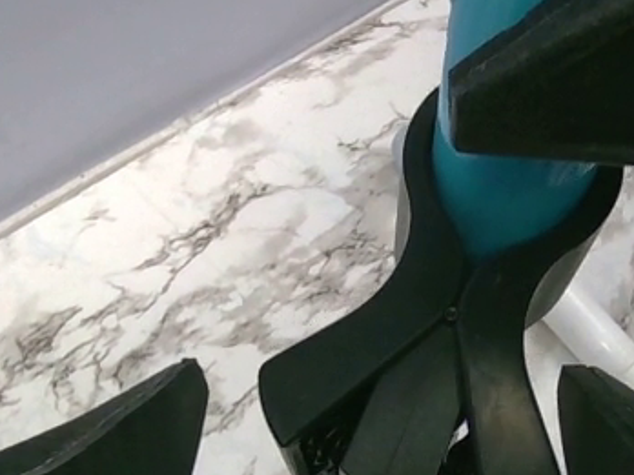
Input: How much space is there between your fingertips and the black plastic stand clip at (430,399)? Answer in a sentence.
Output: From the end effector fingertips to the black plastic stand clip at (430,399) it is 1.2 in.
